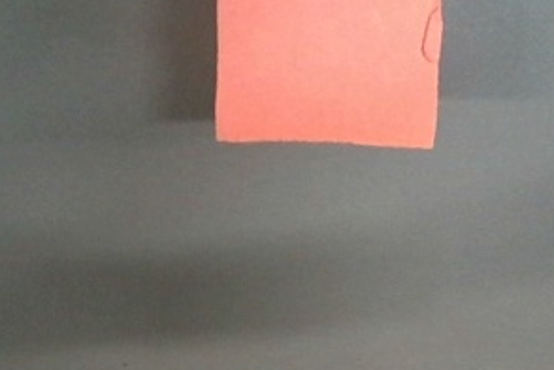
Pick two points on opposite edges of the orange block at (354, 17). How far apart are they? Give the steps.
Physical size ~ 5.9 cm
Edges: (220, 14), (442, 19)
Size in the image = sqrt((442 - 220)**2 + (19 - 14)**2) = 222 px
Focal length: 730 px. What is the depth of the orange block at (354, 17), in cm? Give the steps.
Distance = focal length * physical size / size in the image = 730 * 5.9 / 222 = 19.4 cm
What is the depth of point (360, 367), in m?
0.298
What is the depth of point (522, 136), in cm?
25.5
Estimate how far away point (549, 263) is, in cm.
27.7
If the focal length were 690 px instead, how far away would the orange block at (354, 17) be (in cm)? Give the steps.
Distance = focal length * physical size / size in the image = 690 * 5.9 / 222 = 18.3 cm
